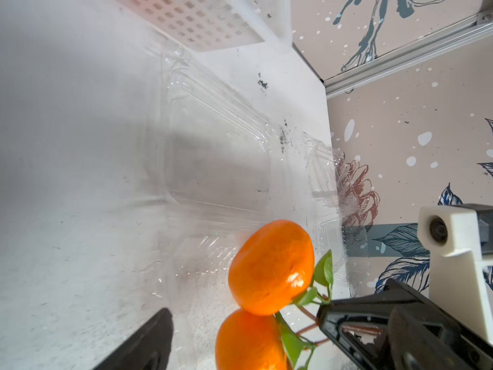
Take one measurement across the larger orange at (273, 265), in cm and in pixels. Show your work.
Real size ≈ 6.3 cm
Opposite edges: (236, 300), (308, 235)
Size in the image = √((308 - 236)² + (300 - 235)²) = 97 px
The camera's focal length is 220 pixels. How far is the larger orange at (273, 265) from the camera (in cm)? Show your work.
Depth = focal length × real size / size in the image = 220 × 6.3 / 97 = 14.3 cm
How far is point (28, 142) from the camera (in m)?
0.14
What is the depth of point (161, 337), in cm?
8.7
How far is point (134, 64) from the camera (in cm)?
19.5
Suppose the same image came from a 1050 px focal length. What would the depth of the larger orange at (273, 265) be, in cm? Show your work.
Depth = focal length × real size / size in the image = 1050 × 6.3 / 97 = 68.2 cm
